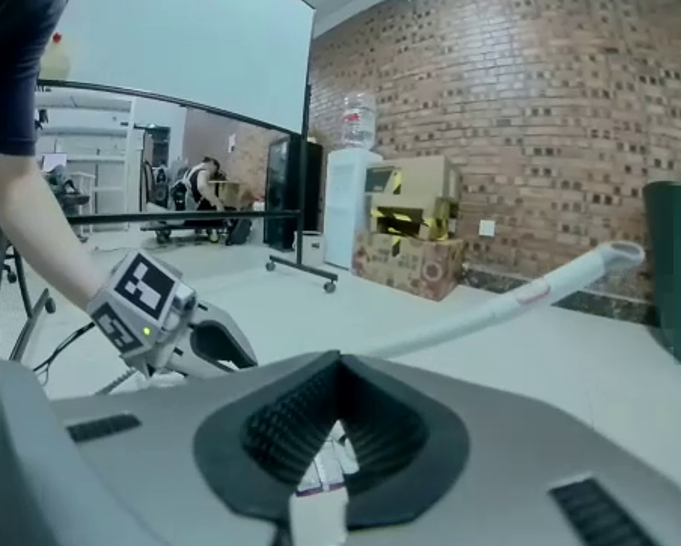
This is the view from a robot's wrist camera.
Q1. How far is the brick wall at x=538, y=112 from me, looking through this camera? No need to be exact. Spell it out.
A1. Eighty-five centimetres.

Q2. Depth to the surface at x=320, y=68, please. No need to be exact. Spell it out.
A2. One hundred eighty-three centimetres.

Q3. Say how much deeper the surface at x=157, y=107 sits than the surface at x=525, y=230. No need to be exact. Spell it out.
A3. One hundred ninety-five centimetres.

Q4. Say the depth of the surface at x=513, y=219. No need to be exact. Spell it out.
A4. One hundred twelve centimetres.

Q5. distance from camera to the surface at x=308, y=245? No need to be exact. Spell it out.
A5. One hundred fifty-four centimetres.

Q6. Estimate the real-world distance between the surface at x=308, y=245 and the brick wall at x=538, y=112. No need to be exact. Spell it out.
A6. One hundred sixty-eight centimetres.

